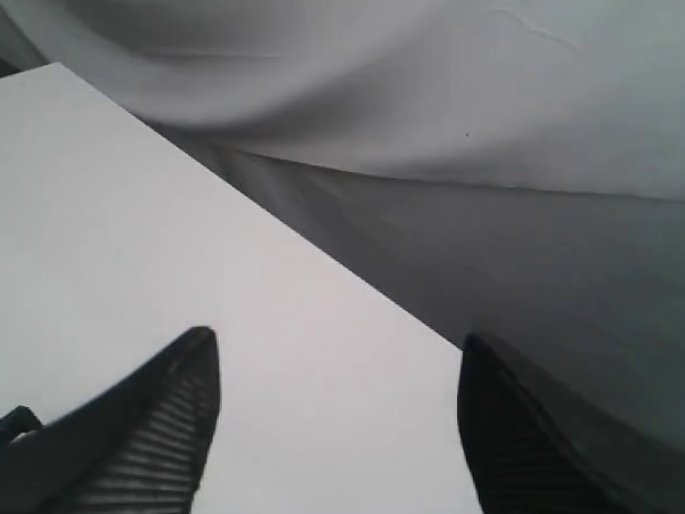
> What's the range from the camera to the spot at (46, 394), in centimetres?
Roughly 51.0cm.
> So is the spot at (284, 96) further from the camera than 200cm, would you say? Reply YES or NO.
NO.
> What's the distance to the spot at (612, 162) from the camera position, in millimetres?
Roughly 653mm.
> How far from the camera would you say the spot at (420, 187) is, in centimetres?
Roughly 85.0cm.
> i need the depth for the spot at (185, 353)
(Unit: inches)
Roughly 4.0in.
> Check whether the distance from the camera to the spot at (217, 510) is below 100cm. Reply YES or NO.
YES.
